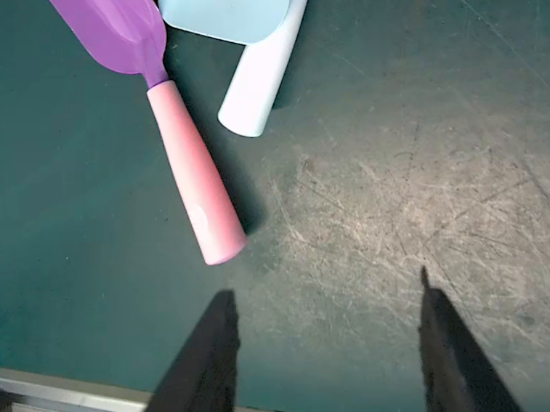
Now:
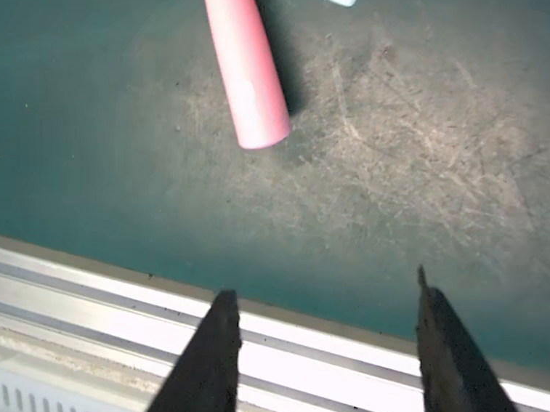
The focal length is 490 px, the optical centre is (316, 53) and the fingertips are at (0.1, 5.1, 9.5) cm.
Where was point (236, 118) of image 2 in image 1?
[199, 240]
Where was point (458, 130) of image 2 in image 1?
[376, 219]
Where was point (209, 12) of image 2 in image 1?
[170, 159]
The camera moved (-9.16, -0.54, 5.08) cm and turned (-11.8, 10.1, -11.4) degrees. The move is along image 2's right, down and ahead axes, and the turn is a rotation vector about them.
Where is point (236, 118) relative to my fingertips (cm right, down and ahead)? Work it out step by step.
Same point in image 1: (199, 240)
Lens distortion: small
Without the rotation = (199, 240) rotated by (11.8, -10.1, 11.4) degrees = (86, 105)
Disparity in x = 86 - 236 = -150 px
Pixels from centre = 86 - 316 = -230 px
Depth = (focal length * move right - pixels from centre * move ahead) / disparity = (490 * (-9.16) - (-230) * 5.08) / (-150) = (-4488.4 - (-1168.4)) / (-150) = -3320 / (-150) = 22.1 cm
Right of the camera ≈ -3.6 cm
Down from the camera ≈ 2.7 cm
Offset = (right, down, depth) - fingertips = (-3.6, 2.7, 22.1) - (0.1, 5.1, 9.5) = (-3.7, -2.4, 12.6) cm
If I closed now, would that point be between the fingertips? no
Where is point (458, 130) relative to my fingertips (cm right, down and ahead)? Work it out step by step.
Same point in image 1: (376, 219)
Lens distortion: small
Without the rotation = (376, 219) rotated by (11.8, -10.1, 11.4) degrees = (266, 112)
Disparity in x = 266 - 458 = -192 px
Pixels from centre = 266 - 316 = -50 px
Depth = (focal length * move right - pixels from centre * move ahead) / disparity = (490 * (-9.16) - (-50) * 5.08) / (-192) = (-4488.4 - (-254)) / (-192) = -4234.4 / (-192) = 22.1 cm
Right of the camera ≈ 6.4 cm
Down from the camera ≈ 3.2 cm
Offset = (right, down, depth) - fingertips = (6.4, 3.2, 22.1) - (0.1, 5.1, 9.5) = (6.3, -1.9, 12.6) cm
If I closed now, would that point be between the fingertips? no
